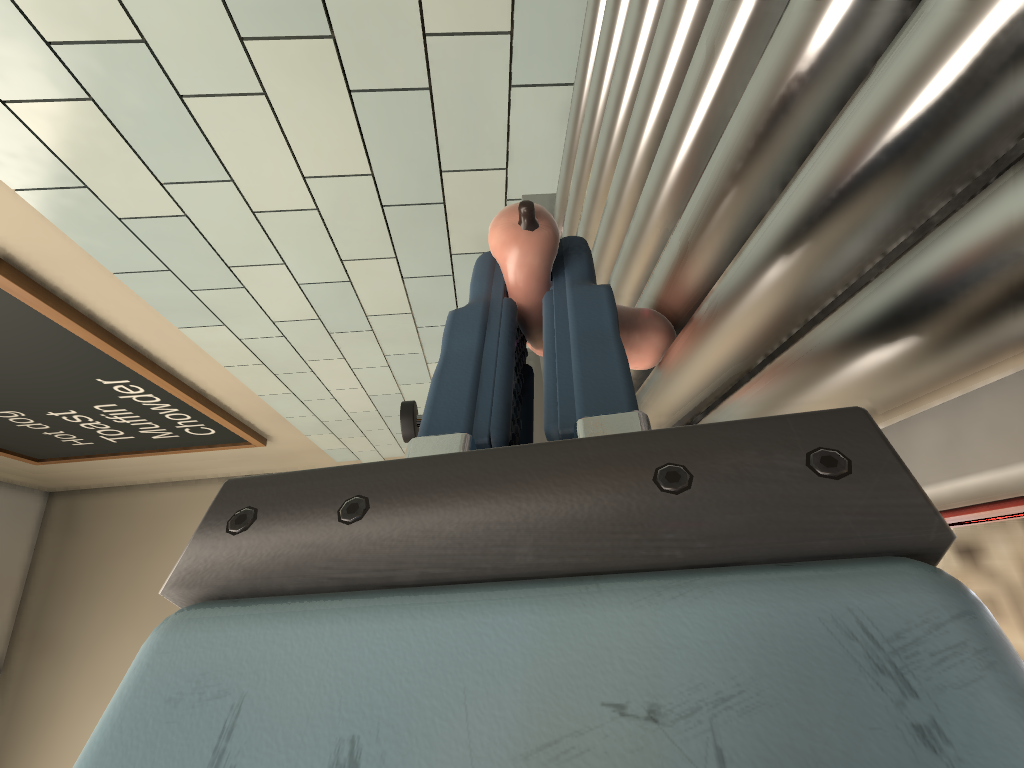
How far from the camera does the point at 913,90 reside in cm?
7.9

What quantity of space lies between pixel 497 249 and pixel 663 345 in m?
0.096

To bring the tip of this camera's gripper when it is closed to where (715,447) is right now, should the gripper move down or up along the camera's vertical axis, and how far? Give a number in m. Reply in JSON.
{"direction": "down", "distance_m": 0.039}

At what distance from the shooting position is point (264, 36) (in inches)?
16.44

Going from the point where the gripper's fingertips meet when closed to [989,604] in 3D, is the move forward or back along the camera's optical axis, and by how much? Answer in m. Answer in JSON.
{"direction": "forward", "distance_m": 0.061}

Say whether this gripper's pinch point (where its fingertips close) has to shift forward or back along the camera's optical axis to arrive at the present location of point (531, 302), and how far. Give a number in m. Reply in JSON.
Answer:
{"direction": "back", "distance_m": 0.029}

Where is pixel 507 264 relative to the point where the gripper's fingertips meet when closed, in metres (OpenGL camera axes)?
(-0.009, -0.002, 0.033)

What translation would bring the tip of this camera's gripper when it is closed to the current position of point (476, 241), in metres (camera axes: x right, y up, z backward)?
(-0.058, 0.171, -0.537)

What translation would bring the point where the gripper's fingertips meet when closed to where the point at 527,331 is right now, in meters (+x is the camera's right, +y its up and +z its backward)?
(-0.004, -0.016, 0.017)

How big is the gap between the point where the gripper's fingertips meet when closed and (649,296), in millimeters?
68

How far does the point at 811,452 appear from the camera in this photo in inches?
2.32

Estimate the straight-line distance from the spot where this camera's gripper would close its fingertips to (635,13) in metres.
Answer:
0.130

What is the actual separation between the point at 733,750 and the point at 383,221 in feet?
2.189

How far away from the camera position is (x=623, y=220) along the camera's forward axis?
24.2cm

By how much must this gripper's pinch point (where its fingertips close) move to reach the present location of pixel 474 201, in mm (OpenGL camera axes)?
(-56, 201, -467)

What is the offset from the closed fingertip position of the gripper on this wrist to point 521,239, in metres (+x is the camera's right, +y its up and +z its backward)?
(-0.006, 0.004, 0.035)

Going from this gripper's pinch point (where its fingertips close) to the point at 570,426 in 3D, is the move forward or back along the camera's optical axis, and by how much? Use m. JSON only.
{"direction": "back", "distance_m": 0.066}

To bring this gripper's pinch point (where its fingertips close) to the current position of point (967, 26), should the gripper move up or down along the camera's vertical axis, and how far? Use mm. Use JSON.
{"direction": "up", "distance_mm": 21}

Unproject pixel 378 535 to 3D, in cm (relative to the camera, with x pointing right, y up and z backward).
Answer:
(-1.8, -2.0, -6.4)

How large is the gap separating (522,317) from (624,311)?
73 mm
